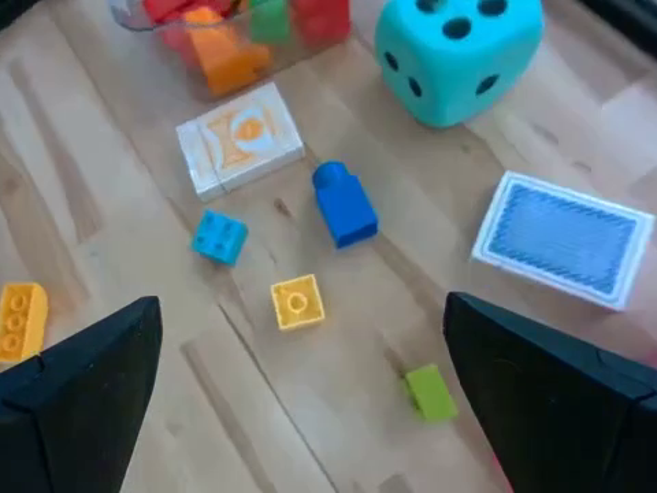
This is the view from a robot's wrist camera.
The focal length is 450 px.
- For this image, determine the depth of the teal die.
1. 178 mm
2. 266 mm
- 2
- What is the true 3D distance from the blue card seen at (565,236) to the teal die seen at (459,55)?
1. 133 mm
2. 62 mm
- 1
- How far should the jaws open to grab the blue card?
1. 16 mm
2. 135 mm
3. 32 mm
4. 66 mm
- 4
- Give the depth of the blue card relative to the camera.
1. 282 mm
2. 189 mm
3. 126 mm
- 1
